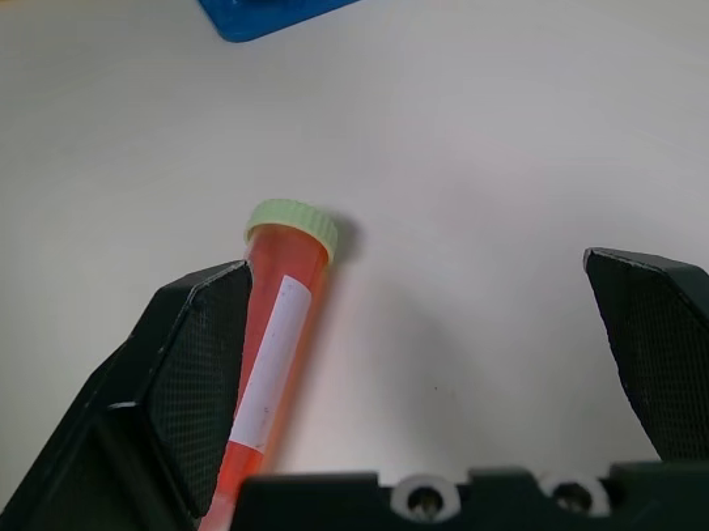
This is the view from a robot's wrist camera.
> Checking: how far is the surface at <669, 298> from the surface at <633, 256>?
0.7 inches
> What distance is there between the surface at <620, 300> and the surface at <431, 325>?
4.0 inches
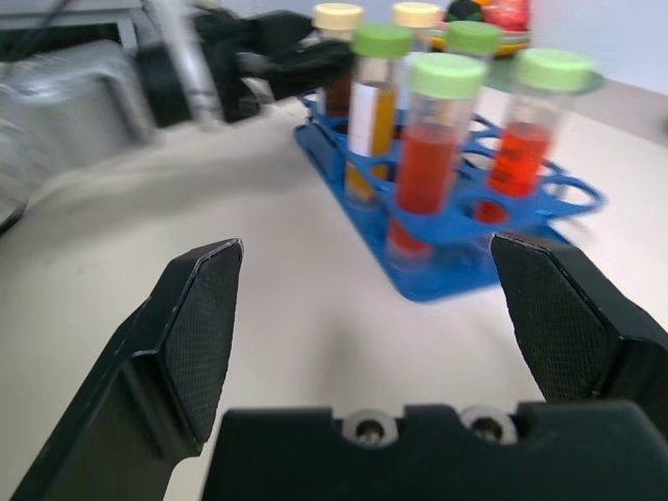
> Checking: how far is the surface at <459, 239> from the surface at <228, 277>?
5.5 inches
> What distance is there between the surface at <388, 232> and the surface at <326, 57>?
4.1 inches
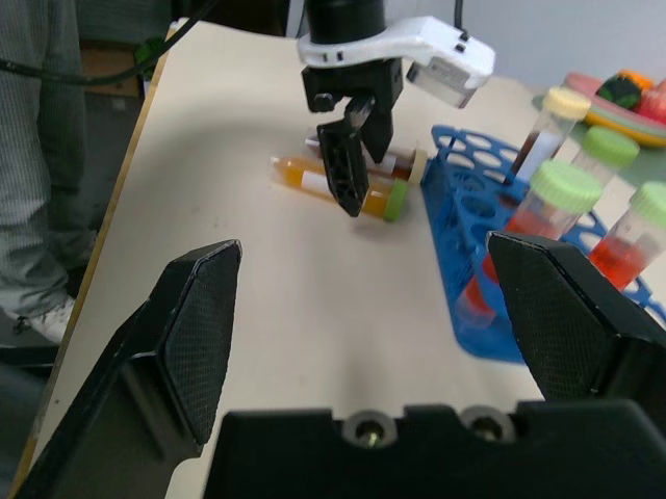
> Checking: how far is the surface at <163, 179> from the surface at <459, 235>?
9.0 inches
> What distance is there between the surface at <54, 38> and the surface at <225, 188>?
25.9 inches
